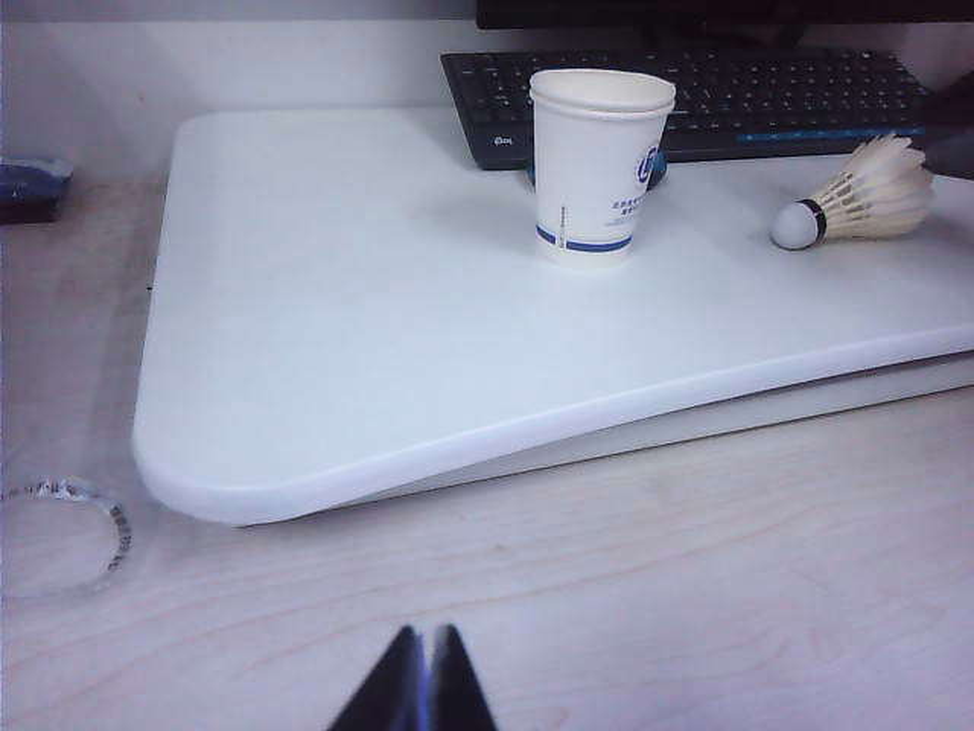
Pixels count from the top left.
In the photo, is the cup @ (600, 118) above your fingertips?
yes
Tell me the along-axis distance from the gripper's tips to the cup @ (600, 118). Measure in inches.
11.2
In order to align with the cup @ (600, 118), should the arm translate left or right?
right
